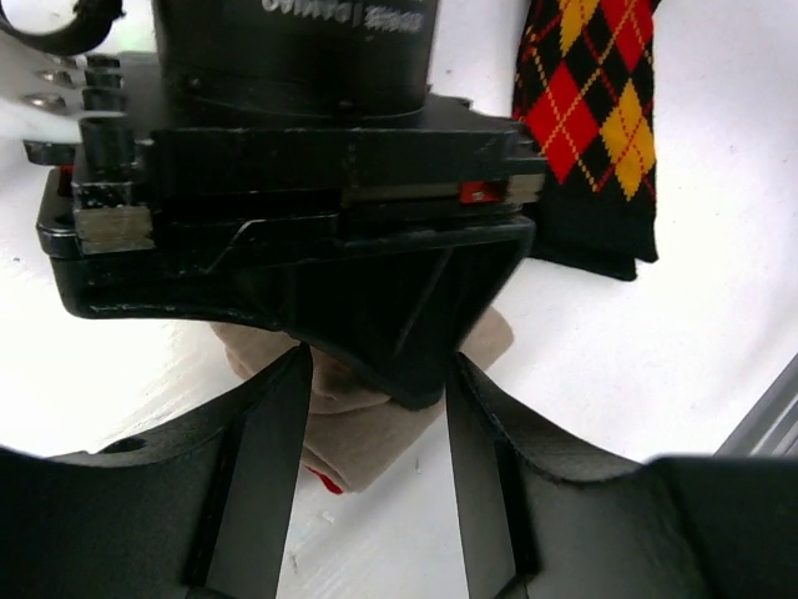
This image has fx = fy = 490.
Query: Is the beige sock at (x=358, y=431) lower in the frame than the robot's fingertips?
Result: yes
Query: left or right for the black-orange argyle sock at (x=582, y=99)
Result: right
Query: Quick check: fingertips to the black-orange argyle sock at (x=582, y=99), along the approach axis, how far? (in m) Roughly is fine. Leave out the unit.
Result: 0.14
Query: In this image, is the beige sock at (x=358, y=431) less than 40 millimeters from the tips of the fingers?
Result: yes
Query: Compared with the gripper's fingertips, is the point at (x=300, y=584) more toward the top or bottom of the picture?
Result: bottom
